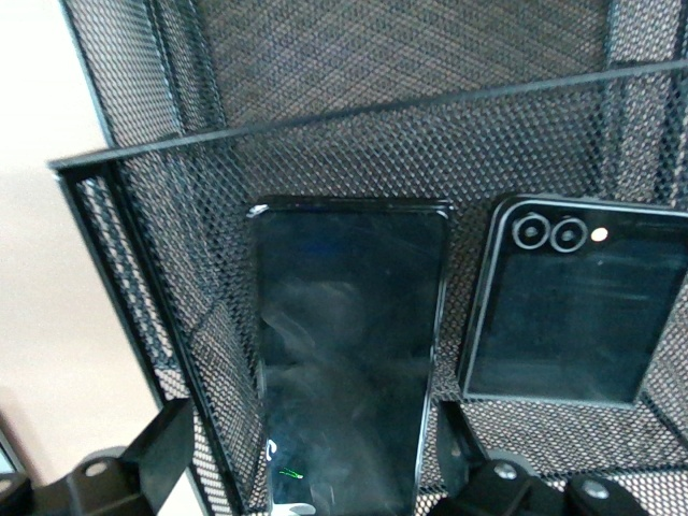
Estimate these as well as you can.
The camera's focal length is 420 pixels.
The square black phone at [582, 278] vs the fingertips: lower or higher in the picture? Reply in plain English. In the picture, the square black phone at [582, 278] appears higher than the fingertips.
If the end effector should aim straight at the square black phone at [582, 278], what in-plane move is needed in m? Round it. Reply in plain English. 0.09 meters to the right and 0.05 meters up to line up with the square black phone at [582, 278].
